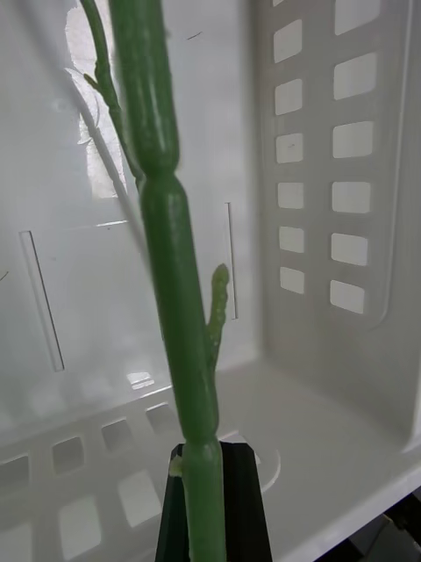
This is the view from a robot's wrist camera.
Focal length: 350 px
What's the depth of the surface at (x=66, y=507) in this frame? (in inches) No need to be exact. around 6 in
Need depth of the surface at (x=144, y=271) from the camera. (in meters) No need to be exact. around 0.19 m
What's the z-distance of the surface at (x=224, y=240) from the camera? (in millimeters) around 207 mm
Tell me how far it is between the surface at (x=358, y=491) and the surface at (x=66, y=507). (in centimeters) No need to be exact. around 12 cm
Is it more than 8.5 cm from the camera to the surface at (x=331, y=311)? yes
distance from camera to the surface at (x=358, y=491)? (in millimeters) around 140 mm
